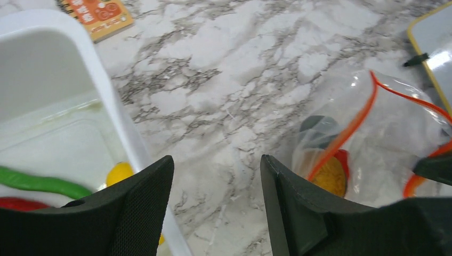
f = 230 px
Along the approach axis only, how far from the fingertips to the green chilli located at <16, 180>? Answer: Looks like 0.062 m.
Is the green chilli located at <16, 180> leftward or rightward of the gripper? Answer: Hmm, left.
